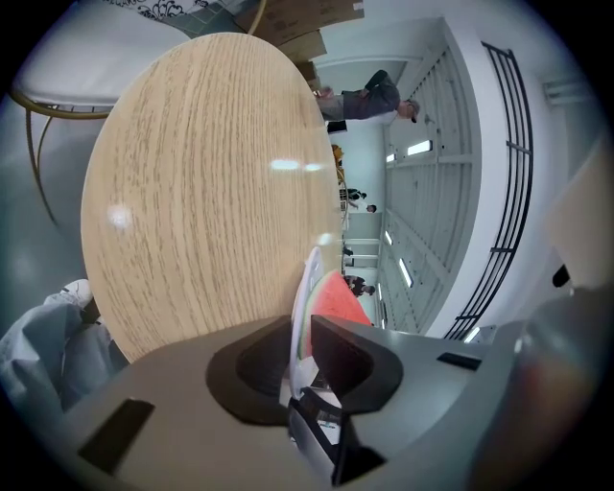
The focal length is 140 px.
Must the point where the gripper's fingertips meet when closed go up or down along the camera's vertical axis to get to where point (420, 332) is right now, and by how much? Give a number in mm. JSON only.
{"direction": "down", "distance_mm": 1683}

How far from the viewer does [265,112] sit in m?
0.083

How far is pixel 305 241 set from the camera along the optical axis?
0.537 ft

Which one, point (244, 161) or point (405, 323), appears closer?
point (244, 161)

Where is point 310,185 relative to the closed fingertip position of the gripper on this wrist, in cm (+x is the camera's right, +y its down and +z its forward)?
(0.0, -13.2, 7.2)

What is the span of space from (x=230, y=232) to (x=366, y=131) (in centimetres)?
654.4

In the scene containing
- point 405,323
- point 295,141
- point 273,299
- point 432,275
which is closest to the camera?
point 273,299

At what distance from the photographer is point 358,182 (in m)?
5.181

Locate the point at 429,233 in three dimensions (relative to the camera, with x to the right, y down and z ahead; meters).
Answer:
(2.662, -0.248, 2.508)

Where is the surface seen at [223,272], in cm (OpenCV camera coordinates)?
(-3.6, 1.2, 5.9)

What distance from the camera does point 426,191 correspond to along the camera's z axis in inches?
99.06

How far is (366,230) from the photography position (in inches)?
197.46

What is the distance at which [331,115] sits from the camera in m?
1.244

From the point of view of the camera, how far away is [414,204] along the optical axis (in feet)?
10.271

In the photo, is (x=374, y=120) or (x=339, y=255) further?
(x=374, y=120)

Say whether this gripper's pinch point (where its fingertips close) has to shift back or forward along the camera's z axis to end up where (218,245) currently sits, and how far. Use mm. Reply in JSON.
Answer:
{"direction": "back", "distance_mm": 52}

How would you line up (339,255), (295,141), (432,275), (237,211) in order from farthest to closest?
(432,275) > (339,255) > (295,141) > (237,211)

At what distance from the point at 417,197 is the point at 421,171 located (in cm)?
64.0

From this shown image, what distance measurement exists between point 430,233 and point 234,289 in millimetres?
3611

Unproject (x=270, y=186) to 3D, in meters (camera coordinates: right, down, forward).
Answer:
(-0.024, -0.041, 0.096)

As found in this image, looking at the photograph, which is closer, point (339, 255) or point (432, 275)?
point (339, 255)

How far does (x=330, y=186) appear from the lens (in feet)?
1.078

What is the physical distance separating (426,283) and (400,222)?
2171mm

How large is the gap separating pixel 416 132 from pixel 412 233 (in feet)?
8.298

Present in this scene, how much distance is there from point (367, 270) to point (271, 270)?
5505 mm

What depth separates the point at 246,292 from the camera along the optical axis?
73 mm

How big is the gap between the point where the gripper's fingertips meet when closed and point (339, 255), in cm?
36.5
